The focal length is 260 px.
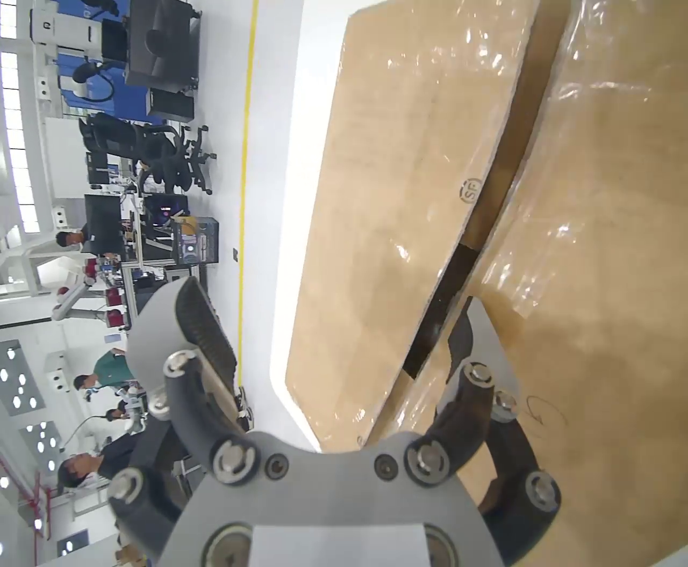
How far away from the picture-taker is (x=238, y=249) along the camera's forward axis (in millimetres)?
2412

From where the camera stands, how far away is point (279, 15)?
1.50 m

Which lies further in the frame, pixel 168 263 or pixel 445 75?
pixel 168 263

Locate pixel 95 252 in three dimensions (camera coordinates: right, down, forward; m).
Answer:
(-2.572, -0.377, 2.624)

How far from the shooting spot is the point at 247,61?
1.86 meters

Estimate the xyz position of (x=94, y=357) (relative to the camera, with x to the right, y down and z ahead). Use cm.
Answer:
(-536.6, 156.3, 540.6)

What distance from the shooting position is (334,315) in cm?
18.2

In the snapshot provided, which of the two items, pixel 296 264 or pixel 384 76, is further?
pixel 296 264

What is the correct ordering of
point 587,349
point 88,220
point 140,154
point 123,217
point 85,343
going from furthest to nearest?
point 85,343
point 123,217
point 88,220
point 140,154
point 587,349

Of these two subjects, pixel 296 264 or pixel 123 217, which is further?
pixel 123 217

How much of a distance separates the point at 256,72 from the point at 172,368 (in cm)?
238.5

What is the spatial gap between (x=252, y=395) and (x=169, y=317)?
286.0cm

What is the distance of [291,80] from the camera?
149.4 centimetres

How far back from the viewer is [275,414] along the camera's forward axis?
2.24 metres

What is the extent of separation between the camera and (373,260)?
14.8cm

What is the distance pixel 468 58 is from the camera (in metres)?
0.09

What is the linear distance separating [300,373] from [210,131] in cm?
319.7

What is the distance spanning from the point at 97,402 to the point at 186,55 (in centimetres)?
609.6

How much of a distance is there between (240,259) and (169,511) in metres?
2.49

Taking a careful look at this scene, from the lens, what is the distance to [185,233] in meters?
2.67

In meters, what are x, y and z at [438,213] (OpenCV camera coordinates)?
(0.046, -0.032, 0.113)

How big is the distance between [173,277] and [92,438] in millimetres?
4332

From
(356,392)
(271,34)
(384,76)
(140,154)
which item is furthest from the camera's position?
(140,154)
